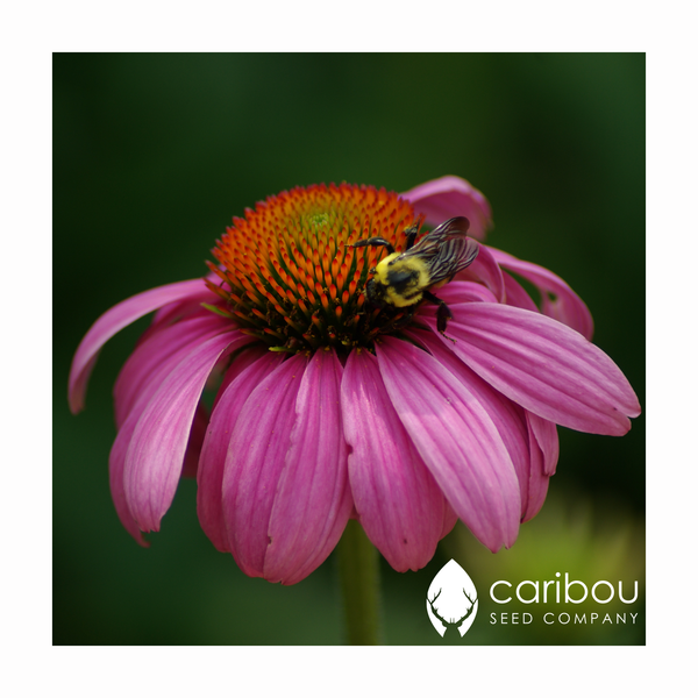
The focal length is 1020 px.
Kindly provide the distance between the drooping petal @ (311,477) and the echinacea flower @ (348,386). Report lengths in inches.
Just about 0.6 inches.
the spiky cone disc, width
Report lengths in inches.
Maybe 1.3 inches.
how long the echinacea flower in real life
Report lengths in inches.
Probably 3.1 inches.
